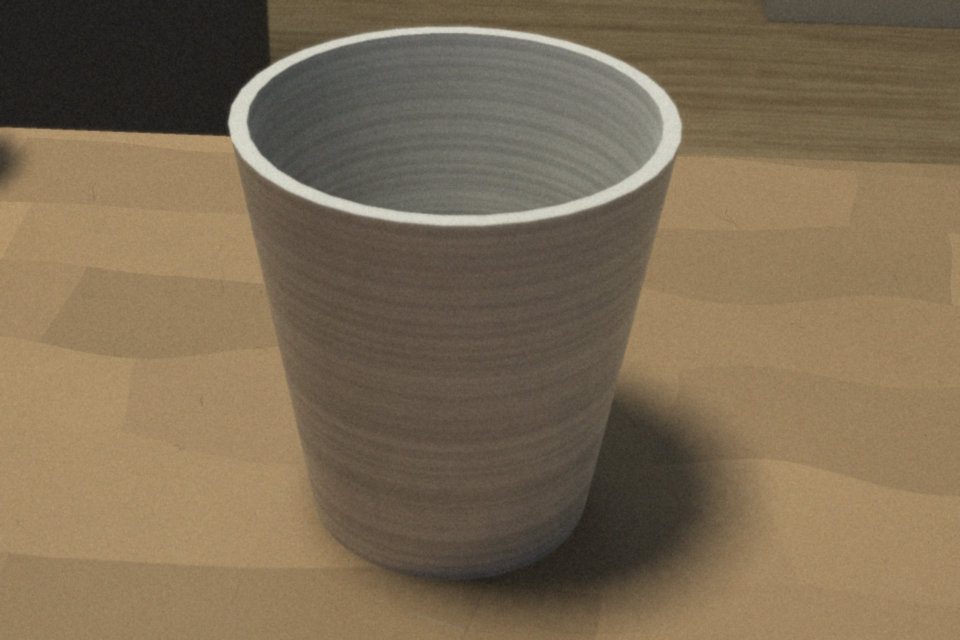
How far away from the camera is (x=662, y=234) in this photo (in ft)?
1.324

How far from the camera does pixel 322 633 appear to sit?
282mm

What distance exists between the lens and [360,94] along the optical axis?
302 millimetres

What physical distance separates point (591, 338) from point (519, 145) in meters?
0.056

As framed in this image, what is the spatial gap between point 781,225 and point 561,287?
0.167m

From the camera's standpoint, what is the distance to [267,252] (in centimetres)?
26.7

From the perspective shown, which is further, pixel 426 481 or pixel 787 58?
pixel 787 58

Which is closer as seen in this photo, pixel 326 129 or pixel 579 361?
pixel 579 361

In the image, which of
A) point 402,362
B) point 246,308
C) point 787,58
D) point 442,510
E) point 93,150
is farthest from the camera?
point 787,58

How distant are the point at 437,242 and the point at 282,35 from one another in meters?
2.421

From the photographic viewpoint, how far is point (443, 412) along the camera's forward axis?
0.876 feet

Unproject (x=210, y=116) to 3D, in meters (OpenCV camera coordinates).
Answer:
(-0.253, -0.191, 1.515)

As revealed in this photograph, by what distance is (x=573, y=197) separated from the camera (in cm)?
30.6

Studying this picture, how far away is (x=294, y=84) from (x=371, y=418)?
0.209 ft

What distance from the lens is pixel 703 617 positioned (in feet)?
0.945

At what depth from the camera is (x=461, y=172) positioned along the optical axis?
1.031 feet

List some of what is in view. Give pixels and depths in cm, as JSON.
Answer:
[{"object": "cup", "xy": [452, 315], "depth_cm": 25.3}]

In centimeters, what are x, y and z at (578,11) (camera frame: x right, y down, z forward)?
(16.6, -51.8, 271.6)
